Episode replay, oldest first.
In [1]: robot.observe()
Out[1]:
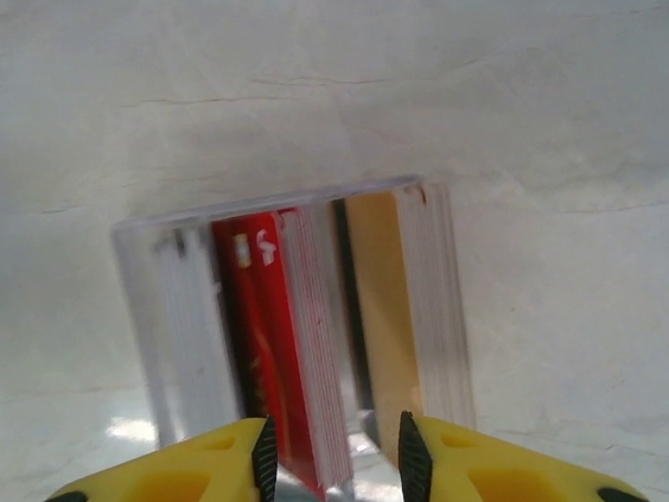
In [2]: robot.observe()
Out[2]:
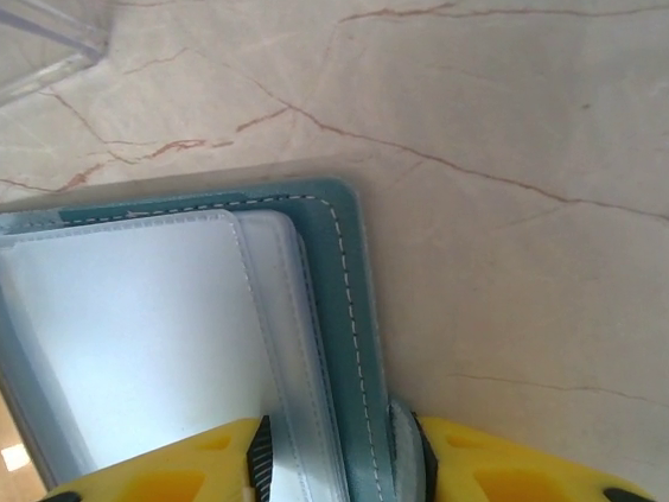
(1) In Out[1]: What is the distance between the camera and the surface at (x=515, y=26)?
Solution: The surface at (x=515, y=26) has a depth from the camera of 18.4 cm.
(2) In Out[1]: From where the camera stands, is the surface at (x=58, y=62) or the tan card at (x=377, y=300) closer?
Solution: Weighing the surface at (x=58, y=62) against the tan card at (x=377, y=300) for camera distance, the nearer is the tan card at (x=377, y=300).
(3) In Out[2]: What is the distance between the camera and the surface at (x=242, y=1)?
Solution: The camera is separated from the surface at (x=242, y=1) by 7.1 cm.
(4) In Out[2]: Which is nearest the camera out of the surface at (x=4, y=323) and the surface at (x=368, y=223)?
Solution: Out of the surface at (x=4, y=323) and the surface at (x=368, y=223), closest to the camera is the surface at (x=368, y=223).
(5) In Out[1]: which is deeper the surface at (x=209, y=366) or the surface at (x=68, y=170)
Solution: When the surface at (x=209, y=366) and the surface at (x=68, y=170) are compared by camera distance, the farther is the surface at (x=68, y=170).
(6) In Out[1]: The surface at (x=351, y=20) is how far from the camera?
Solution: The surface at (x=351, y=20) is at a depth of 18.6 cm.
